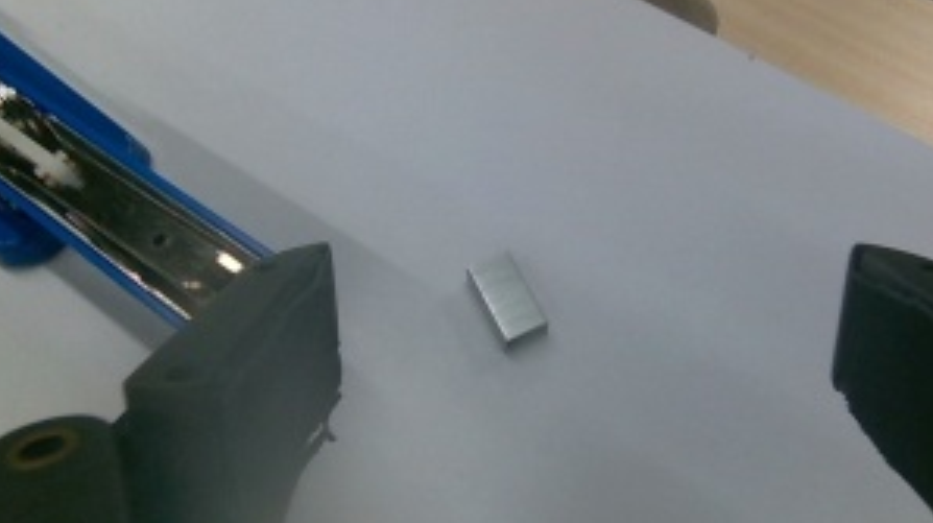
If a crop mistakenly cut the stapler out of the photo, which half was removed, left or right?
[A] right [B] left
[B] left
Would pulling the staples toward the stapler mean dragging it to the left in the image?
[A] no [B] yes
[B] yes
If the picture were mirrored top-to-bottom, would the stapler then sit nearer the top edge than the staples?
[A] no [B] yes
[A] no
